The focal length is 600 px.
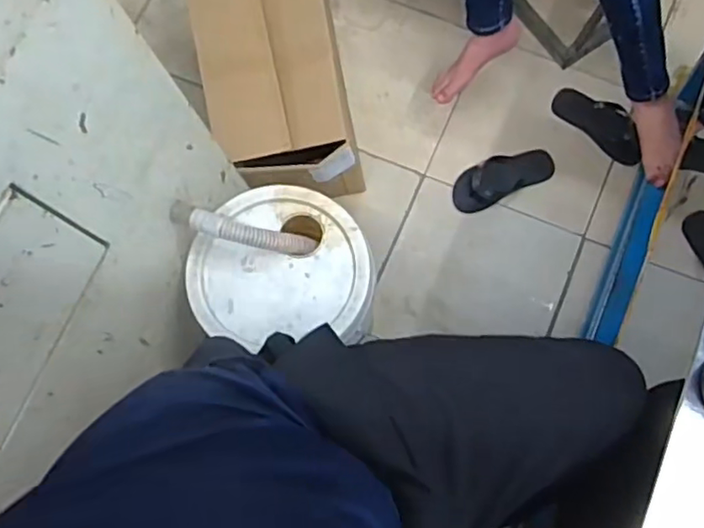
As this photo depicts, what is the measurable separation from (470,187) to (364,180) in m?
0.245

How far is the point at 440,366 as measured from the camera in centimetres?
57.6

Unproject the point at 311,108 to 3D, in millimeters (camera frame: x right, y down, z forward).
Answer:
(-68, -302, 1251)

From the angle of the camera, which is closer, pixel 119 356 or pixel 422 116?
pixel 119 356

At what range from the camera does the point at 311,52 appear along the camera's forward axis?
1.283m

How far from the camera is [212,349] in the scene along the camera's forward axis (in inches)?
28.94

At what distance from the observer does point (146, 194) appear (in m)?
0.924

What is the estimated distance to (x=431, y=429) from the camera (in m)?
0.543

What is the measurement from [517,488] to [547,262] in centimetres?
82.2

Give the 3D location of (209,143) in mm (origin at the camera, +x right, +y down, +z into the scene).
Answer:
(-214, -184, 1018)

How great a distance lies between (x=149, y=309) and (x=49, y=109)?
39.2 centimetres

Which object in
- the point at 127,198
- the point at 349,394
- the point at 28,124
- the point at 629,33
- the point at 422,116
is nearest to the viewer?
the point at 349,394

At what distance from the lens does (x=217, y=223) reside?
0.973 metres

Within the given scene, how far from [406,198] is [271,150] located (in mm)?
329

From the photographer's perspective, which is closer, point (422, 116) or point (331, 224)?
point (331, 224)

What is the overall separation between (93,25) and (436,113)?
84.6 centimetres

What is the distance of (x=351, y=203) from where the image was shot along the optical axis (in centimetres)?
140.7

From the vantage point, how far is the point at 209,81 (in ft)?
4.175

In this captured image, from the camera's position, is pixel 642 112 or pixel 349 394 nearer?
pixel 349 394

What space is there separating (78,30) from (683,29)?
1.387 m

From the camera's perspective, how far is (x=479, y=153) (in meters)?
1.371

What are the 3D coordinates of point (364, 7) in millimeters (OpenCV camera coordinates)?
(46, -620, 1555)

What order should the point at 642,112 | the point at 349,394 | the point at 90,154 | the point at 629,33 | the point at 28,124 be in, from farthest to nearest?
1. the point at 642,112
2. the point at 629,33
3. the point at 90,154
4. the point at 28,124
5. the point at 349,394
